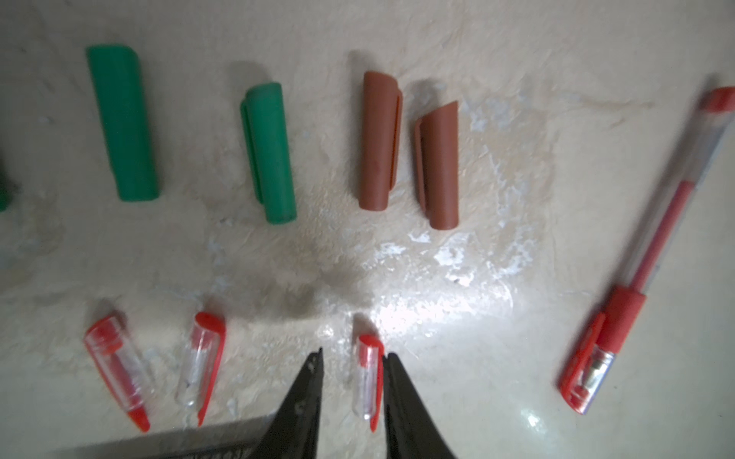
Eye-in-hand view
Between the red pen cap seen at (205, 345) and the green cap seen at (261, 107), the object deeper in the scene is the red pen cap.
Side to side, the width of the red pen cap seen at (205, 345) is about 0.015 m.
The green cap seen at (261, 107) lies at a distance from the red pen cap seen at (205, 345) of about 0.088 m.
